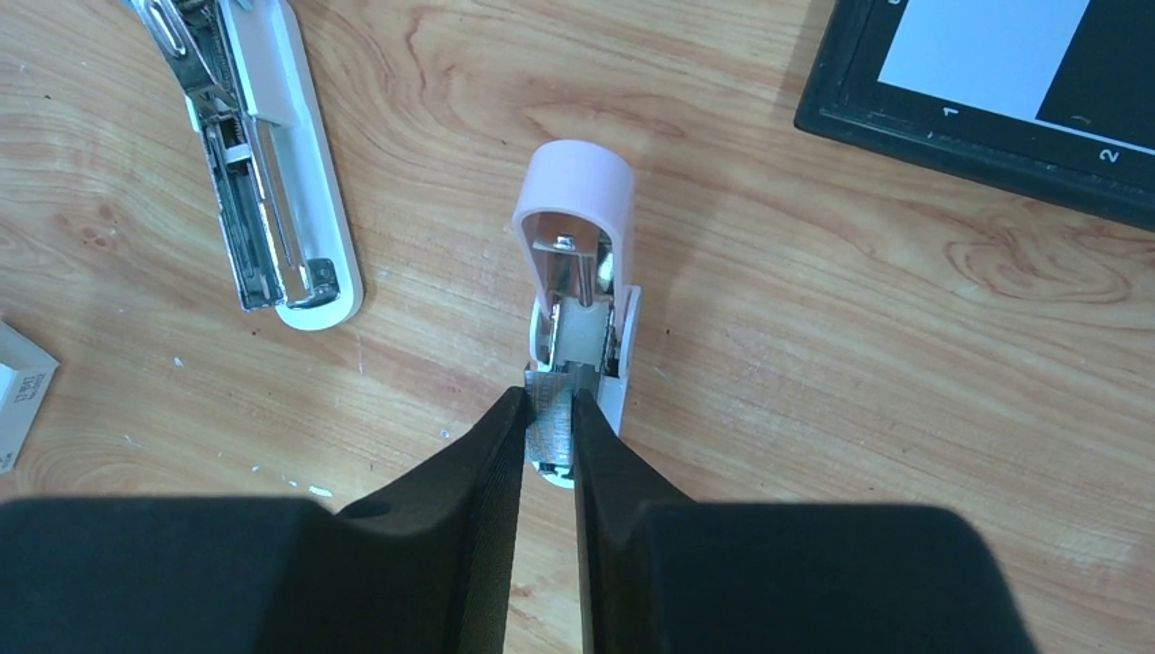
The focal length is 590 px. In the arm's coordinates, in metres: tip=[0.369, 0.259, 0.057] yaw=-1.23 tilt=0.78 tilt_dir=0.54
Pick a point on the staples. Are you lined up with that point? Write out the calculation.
Staples: at (550, 420)
Spot straight below the gripper: (548, 400)
Offset right in the picture ≈ 0.001 m
Offset up in the picture ≈ -0.004 m
Picture right, in the arm's axes = (cos(yaw), sin(yaw)) = (cos(-1.23), sin(-1.23)) = (0.334, -0.942)
Picture up, in the arm's axes = (-sin(yaw), cos(yaw)) = (0.942, 0.334)
Move = offset right × picture right + offset up × picture up = 0.001 × (0.334, -0.942) + (-0.004) × (0.942, 0.334) = (-0.003, -0.002) m
Target = tip + move = (0.369, 0.259) + (-0.003, -0.002) = (0.366, 0.257) m
Distance to move = √((-0.003)² + (-0.002)²) = 0.004 m
Lined up (within 0.02 m)? 0.004 < 0.02, so yes
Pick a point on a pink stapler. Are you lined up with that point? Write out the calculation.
Pink stapler: at (579, 206)
Spot straight below the gripper: (548, 400)
Offset right in the picture ≈ 0.014 m
Offset up in the picture ≈ 0.045 m
Picture right, in the arm's axes = (cos(yaw), sin(yaw)) = (cos(-1.23), sin(-1.23)) = (0.334, -0.942)
Picture up, in the arm's axes = (-sin(yaw), cos(yaw)) = (0.942, 0.334)
Move = offset right × picture right + offset up × picture up = 0.014 × (0.334, -0.942) + 0.045 × (0.942, 0.334) = (0.047, 0.002) m
Target = tip + move = (0.369, 0.259) + (0.047, 0.002) = (0.416, 0.261) m
Distance to move = √(0.047² + 0.002²) = 0.047 m
Lined up (within 0.02 m)? 0.047 ≥ 0.02, so no
